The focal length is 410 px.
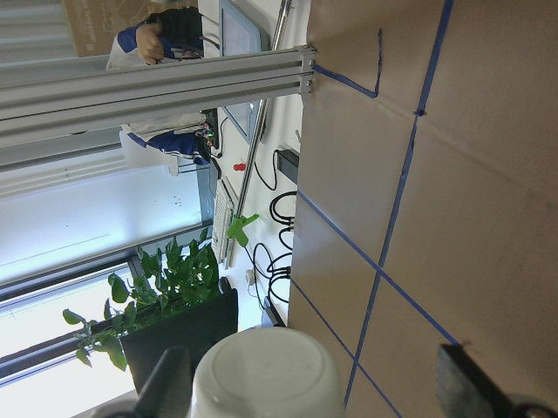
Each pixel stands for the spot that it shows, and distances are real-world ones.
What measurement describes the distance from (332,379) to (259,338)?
0.04m

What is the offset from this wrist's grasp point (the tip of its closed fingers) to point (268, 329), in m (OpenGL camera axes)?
(-0.017, 0.006, -0.013)

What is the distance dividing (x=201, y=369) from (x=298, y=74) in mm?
519

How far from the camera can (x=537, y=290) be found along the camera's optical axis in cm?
39.6

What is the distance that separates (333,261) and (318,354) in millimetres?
580

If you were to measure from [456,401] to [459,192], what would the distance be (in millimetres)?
357

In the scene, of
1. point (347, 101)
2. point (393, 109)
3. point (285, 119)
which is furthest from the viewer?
point (285, 119)

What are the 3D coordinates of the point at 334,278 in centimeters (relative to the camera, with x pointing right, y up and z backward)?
(9.8, -12.7, -74.3)

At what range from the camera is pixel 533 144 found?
362 millimetres

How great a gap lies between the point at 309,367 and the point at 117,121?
445 millimetres

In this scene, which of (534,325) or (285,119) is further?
(285,119)

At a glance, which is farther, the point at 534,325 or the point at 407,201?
the point at 407,201

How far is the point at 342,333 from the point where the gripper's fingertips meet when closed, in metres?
0.65

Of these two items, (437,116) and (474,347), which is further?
(474,347)

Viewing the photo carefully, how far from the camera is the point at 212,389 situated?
14.6 centimetres

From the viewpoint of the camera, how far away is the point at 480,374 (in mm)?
121

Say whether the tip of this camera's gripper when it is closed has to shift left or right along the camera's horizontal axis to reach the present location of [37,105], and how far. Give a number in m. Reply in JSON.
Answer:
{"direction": "left", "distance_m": 0.282}

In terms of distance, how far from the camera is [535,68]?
1.122 ft

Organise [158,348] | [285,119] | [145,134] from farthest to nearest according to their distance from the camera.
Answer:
[145,134], [158,348], [285,119]

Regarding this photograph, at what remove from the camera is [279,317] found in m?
1.23

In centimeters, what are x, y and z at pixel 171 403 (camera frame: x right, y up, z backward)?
(-3.3, -5.9, -12.3)

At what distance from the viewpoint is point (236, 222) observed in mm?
1101

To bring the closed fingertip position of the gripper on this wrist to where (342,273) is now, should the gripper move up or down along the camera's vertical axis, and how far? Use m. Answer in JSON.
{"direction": "down", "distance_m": 0.056}

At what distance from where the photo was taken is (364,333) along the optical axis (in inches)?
27.92

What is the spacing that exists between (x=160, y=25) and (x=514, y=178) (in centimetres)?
133.2

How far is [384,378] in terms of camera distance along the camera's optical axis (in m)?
0.69

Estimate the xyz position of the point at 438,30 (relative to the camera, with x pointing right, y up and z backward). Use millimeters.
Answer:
(162, 182, -414)
